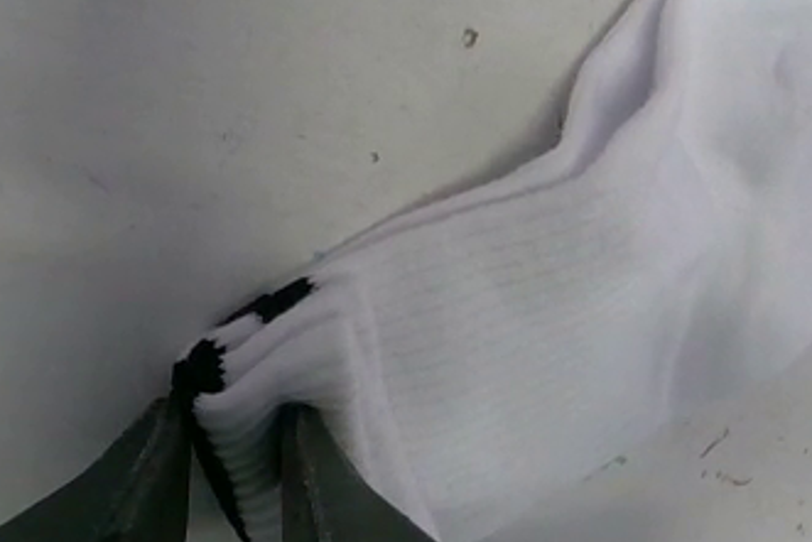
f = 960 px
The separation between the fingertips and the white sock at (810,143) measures twelve centimetres.
